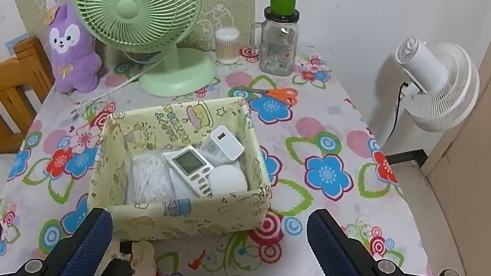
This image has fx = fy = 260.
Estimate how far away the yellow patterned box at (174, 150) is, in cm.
34.2
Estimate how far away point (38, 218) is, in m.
0.35
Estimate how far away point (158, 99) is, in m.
0.52
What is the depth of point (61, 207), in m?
0.36
